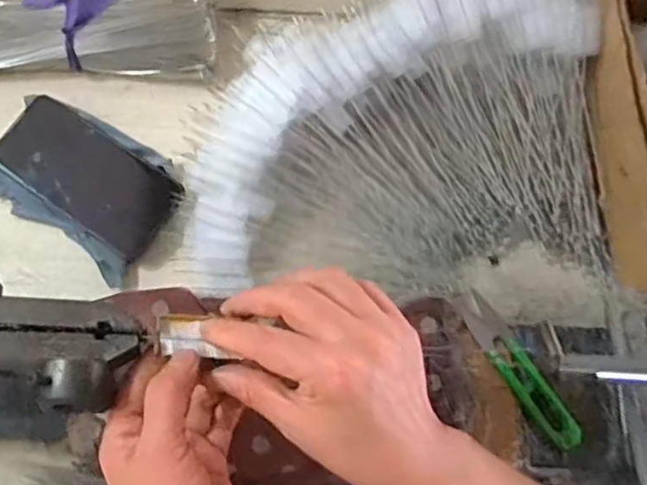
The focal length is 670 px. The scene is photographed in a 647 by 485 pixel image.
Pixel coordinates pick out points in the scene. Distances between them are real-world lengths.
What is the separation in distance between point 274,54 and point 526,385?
1.007 feet

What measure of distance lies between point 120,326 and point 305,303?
10.1 cm

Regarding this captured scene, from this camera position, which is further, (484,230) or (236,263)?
(484,230)

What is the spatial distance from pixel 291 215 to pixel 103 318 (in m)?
0.228

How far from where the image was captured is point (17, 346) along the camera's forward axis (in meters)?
0.333

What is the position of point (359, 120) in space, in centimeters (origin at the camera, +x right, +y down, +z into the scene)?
(2.5, -9.9, 55.9)

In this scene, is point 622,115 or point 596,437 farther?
point 622,115

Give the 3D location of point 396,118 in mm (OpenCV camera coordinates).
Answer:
(56, -102, 577)

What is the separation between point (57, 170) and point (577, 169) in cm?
42.8

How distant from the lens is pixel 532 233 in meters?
0.595

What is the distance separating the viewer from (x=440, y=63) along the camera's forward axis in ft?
1.916

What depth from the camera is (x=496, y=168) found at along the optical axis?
0.595 meters

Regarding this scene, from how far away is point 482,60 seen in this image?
590mm

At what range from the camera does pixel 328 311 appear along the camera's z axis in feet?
1.104

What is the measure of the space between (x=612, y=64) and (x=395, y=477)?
0.413 meters

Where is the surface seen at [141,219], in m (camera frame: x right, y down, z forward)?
(-0.152, -0.019, 0.536)

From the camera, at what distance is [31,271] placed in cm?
50.9

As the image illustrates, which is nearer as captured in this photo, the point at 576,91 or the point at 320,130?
the point at 320,130

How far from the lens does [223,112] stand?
0.522m

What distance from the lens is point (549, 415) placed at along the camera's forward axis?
0.488 meters

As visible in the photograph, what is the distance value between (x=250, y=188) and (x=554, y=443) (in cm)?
27.4
